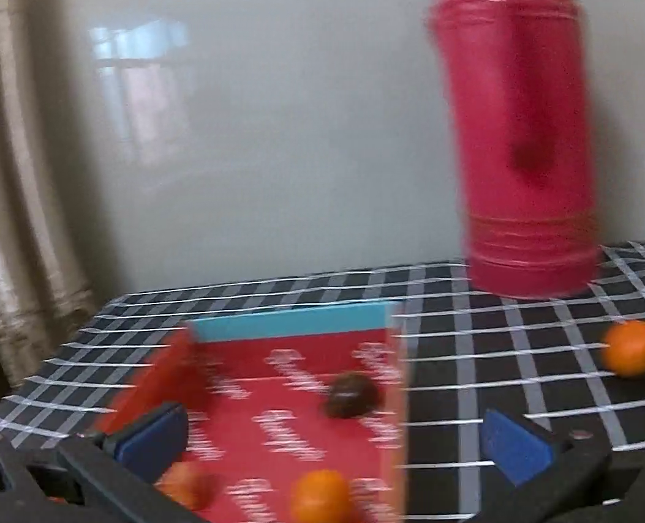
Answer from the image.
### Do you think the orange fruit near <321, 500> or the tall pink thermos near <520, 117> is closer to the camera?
The orange fruit.

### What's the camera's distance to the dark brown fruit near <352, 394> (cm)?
28.1cm.

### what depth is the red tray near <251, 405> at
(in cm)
31.7cm.

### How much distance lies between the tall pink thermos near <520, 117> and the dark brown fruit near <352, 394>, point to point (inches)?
9.5in.

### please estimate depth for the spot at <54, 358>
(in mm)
468mm.

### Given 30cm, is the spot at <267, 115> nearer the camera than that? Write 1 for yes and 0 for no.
0

